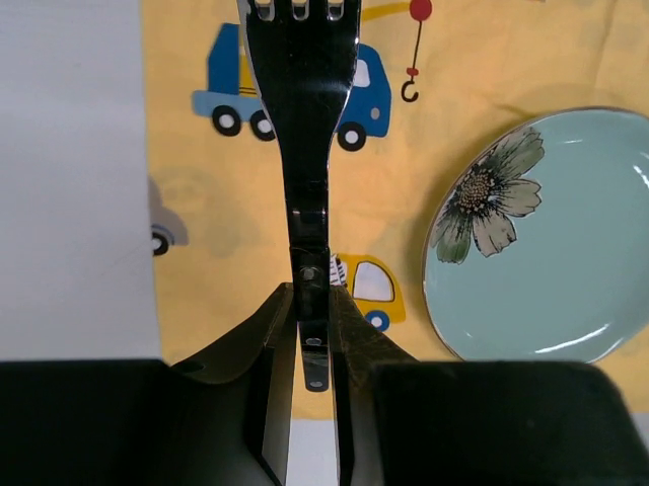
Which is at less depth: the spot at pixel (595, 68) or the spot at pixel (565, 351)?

the spot at pixel (595, 68)

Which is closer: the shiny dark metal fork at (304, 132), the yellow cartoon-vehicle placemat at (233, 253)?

the shiny dark metal fork

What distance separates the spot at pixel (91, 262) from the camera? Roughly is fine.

26 cm

